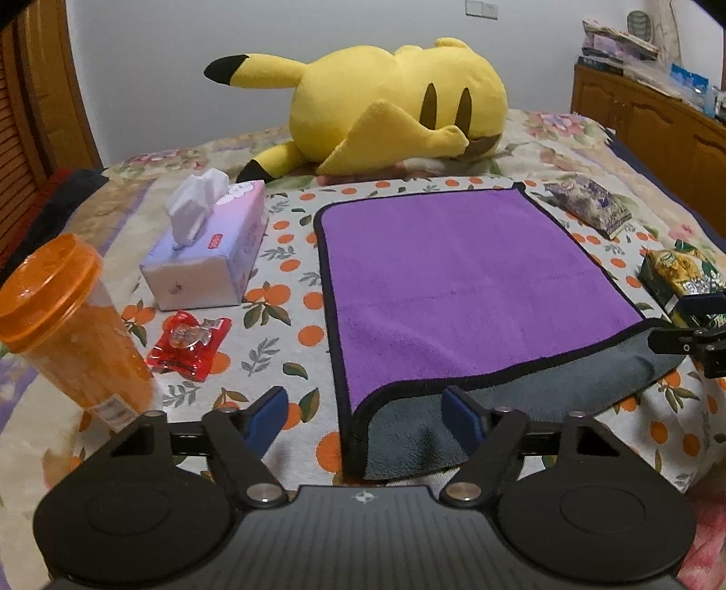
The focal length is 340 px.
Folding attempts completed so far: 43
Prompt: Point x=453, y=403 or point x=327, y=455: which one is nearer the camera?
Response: point x=453, y=403

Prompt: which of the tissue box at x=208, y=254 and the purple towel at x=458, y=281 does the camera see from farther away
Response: the purple towel

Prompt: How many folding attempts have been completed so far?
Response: A total of 43 folding attempts have been completed so far.

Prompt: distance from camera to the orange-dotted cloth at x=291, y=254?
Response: 34.3 centimeters

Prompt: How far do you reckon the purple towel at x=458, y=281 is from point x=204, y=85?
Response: 157.3 centimeters

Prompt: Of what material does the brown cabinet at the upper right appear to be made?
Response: Wood

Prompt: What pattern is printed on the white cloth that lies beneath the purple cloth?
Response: Orange fruits and leaves

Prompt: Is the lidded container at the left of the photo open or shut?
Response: Shut

